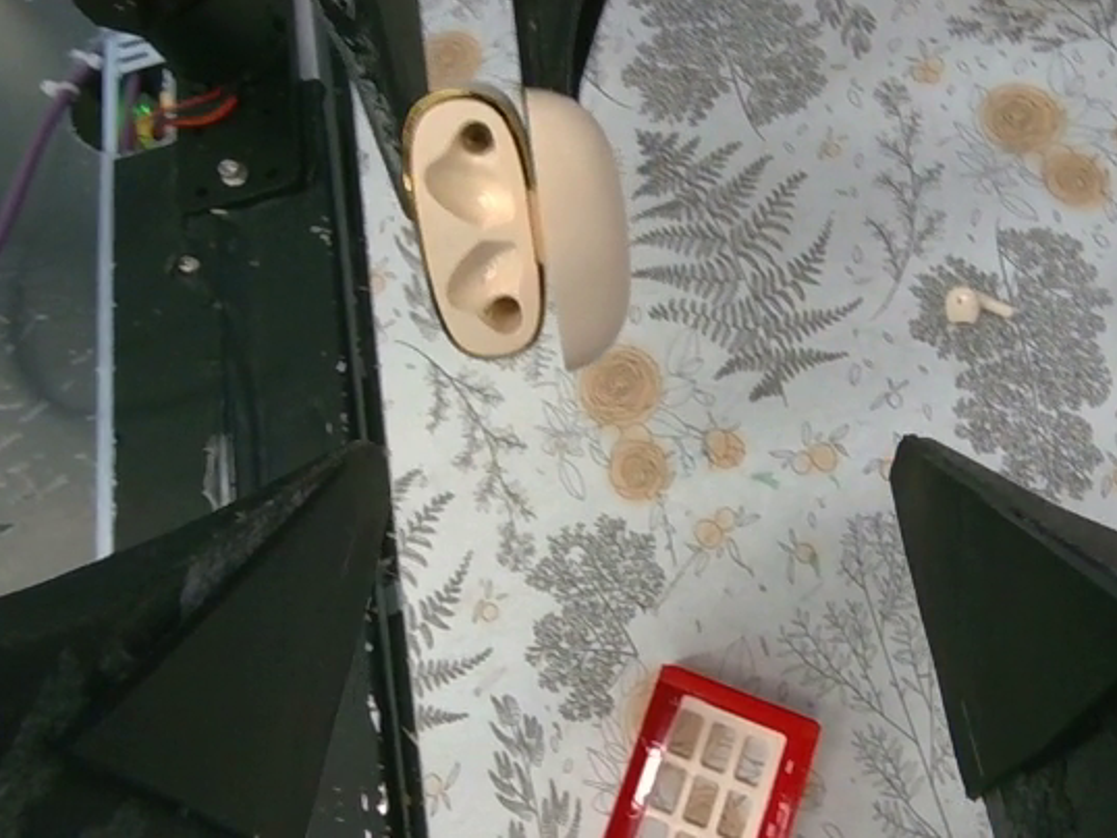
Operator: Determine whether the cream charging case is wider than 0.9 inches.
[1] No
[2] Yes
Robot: 2
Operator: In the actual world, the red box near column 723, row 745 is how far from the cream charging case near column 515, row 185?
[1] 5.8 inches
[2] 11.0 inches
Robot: 2
